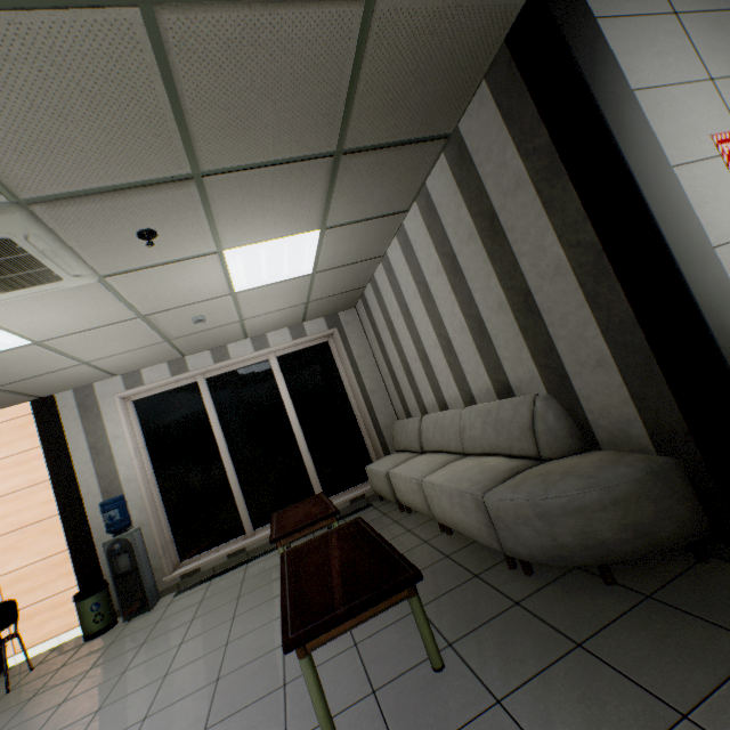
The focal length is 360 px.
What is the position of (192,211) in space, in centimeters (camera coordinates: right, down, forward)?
(-128, -114, 271)

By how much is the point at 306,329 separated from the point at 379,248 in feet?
7.92

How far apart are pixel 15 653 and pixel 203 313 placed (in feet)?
16.6

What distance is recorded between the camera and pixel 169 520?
5.58m

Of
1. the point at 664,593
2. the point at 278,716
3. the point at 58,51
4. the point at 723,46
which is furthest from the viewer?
the point at 723,46

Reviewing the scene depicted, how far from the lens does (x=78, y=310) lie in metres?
3.45

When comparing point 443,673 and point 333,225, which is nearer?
point 443,673

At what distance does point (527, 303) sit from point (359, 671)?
8.92 ft

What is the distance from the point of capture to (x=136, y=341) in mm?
4629

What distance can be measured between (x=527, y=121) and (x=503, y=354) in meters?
1.73

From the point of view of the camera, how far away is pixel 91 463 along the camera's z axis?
5.34 metres

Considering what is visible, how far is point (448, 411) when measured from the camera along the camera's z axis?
14.6 feet

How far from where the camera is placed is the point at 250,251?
3547 mm

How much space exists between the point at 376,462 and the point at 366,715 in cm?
398

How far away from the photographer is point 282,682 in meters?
2.39

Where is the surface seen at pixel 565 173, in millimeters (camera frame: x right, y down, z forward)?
(1200, -1145, 2188)

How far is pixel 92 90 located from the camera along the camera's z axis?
5.56 feet

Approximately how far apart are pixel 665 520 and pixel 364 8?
3122 millimetres

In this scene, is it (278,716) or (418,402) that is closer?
(278,716)

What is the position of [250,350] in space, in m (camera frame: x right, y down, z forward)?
(-1.94, -0.24, 6.19)

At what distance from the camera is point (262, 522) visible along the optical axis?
587 cm

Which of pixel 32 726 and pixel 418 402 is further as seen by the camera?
pixel 418 402

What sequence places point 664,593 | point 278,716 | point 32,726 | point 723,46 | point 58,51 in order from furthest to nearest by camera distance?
1. point 32,726
2. point 723,46
3. point 278,716
4. point 664,593
5. point 58,51
